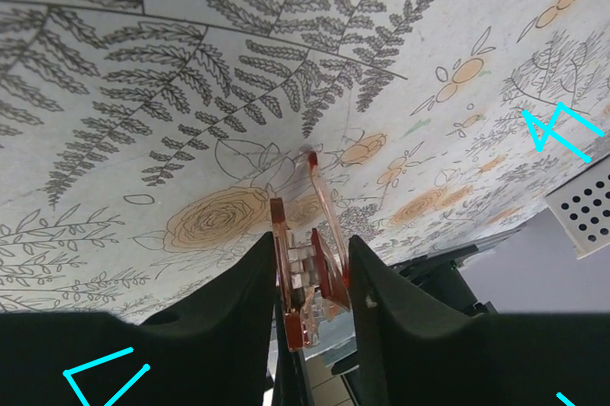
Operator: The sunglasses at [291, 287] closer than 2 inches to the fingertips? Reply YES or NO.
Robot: YES
